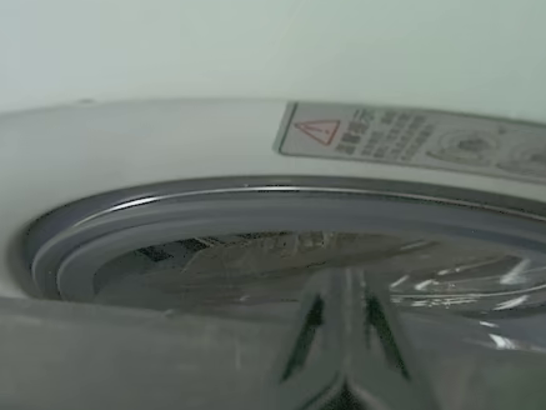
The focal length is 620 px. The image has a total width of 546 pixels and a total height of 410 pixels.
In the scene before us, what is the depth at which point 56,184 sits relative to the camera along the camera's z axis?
0.228 meters

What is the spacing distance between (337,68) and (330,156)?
62 mm

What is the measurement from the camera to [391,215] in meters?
0.199

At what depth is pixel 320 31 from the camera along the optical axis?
0.368 ft

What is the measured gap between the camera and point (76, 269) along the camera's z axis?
0.893ft

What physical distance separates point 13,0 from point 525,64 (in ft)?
0.306

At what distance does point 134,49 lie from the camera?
12.4cm

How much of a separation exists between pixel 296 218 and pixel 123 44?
9.7 cm

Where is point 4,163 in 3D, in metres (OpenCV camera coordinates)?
(-0.090, -0.014, 0.218)

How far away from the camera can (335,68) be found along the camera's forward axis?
0.391ft

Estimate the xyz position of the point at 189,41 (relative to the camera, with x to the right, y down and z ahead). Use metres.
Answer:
(-0.016, -0.030, 0.120)

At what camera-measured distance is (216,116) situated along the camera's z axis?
17.1 cm

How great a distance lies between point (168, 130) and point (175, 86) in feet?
0.166

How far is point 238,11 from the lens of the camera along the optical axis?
0.111 meters

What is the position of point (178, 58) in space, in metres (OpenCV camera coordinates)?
(-0.018, -0.028, 0.125)

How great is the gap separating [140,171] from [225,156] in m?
0.035

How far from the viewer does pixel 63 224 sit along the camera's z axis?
0.252m
